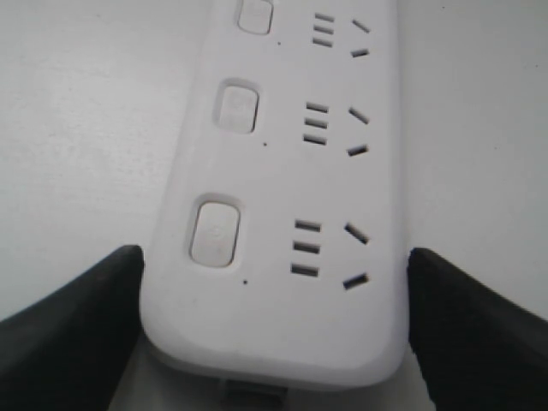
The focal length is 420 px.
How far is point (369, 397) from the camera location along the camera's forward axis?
0.115 meters

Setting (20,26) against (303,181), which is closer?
(303,181)

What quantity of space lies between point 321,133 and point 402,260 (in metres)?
0.039

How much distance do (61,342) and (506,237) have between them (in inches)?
5.46

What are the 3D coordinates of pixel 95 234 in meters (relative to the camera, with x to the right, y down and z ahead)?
(-0.052, 0.014, 0.124)

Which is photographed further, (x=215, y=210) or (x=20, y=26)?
(x=20, y=26)

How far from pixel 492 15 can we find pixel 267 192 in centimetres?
16.0

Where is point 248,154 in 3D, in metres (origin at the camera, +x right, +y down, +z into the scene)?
(-0.006, -0.008, 0.107)

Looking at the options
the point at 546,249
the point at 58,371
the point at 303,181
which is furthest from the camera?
the point at 546,249

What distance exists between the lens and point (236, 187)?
0.103 m

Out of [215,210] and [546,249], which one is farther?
[546,249]

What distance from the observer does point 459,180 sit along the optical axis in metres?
0.153

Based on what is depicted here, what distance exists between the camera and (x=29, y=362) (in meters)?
0.068

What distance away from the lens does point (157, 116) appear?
14.5 centimetres

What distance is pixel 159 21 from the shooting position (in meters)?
0.162

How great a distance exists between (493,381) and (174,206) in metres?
0.073

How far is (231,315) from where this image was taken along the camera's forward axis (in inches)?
3.55

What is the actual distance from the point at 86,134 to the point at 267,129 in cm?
6.4

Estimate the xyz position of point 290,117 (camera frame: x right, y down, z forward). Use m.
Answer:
(0.005, -0.019, 0.115)

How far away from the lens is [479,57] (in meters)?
0.182

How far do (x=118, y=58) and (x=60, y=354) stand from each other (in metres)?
0.109

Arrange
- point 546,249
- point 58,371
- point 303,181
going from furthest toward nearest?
point 546,249, point 303,181, point 58,371

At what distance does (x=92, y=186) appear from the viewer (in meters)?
0.130
